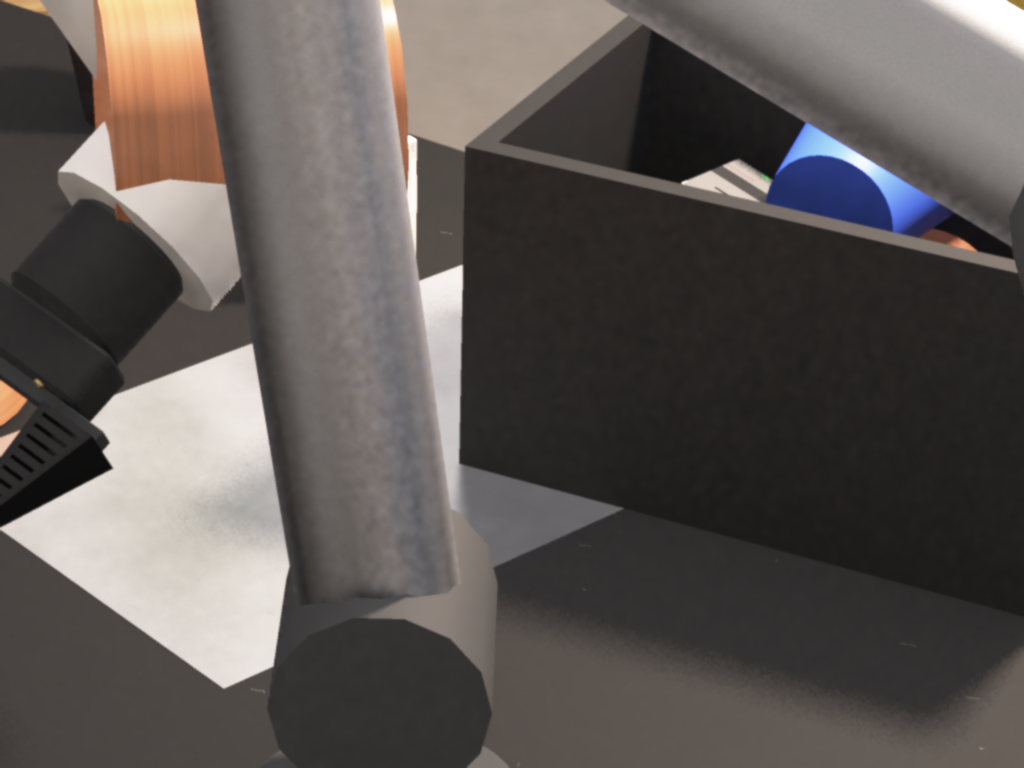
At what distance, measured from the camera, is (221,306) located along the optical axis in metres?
1.741

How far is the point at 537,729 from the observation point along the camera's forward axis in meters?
1.405

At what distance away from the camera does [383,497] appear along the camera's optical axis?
1203mm

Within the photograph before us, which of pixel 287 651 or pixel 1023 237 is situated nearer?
pixel 1023 237

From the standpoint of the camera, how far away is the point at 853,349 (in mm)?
1472

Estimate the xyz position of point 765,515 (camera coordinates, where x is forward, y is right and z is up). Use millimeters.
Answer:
(1532, 118, -61)

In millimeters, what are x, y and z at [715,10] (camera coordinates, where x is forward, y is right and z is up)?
(1013, 63, 115)

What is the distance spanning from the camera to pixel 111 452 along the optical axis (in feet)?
5.257

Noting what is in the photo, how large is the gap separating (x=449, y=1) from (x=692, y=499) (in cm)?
301.7

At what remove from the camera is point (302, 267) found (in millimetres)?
1156

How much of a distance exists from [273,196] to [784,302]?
0.392m

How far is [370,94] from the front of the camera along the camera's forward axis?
1138 mm

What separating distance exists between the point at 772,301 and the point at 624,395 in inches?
3.83

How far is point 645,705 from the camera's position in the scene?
4.667 ft

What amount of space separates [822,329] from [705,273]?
0.196 ft

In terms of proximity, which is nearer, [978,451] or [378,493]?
[378,493]

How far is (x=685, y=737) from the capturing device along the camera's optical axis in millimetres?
1402

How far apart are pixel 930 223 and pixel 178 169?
1.369 ft

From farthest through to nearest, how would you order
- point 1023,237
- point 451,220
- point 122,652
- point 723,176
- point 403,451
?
point 451,220 → point 723,176 → point 122,652 → point 403,451 → point 1023,237

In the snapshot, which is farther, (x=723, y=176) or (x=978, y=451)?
(x=723, y=176)

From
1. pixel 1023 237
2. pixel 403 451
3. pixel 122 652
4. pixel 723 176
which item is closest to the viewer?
pixel 1023 237

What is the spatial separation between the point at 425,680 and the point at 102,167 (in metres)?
0.248

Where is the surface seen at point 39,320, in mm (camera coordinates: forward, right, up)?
(1305, -188, 25)
